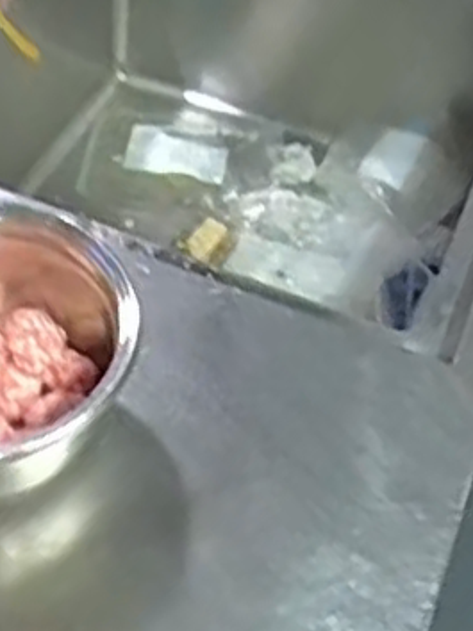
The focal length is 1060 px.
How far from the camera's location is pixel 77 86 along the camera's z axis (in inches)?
55.83

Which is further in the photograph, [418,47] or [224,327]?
[418,47]

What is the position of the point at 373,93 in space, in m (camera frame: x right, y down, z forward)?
(0.173, -0.279, 1.376)

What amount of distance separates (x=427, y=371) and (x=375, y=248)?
456 millimetres

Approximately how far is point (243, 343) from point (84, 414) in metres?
0.162

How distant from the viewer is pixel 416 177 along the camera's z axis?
130.5cm

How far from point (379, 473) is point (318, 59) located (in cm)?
77.4

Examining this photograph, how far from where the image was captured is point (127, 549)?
70.9 centimetres

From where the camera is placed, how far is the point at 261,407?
77.5cm

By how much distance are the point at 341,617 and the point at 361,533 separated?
64mm

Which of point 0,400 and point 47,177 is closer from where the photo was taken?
point 0,400

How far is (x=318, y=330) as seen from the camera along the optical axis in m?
0.837

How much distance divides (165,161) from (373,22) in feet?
0.993

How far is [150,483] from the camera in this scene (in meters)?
0.727

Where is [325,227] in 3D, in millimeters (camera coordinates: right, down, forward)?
(107, -105, 1291)

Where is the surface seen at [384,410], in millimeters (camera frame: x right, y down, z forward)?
(110, 71, 788)

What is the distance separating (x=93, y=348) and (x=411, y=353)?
249 mm

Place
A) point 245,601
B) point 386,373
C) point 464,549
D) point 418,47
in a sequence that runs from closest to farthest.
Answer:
1. point 245,601
2. point 386,373
3. point 418,47
4. point 464,549

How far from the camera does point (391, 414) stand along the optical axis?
2.577ft

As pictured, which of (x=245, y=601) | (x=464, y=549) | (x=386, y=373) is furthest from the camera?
(x=464, y=549)

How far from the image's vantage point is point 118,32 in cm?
139.7

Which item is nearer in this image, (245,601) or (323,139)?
(245,601)

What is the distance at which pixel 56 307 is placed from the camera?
0.798 m
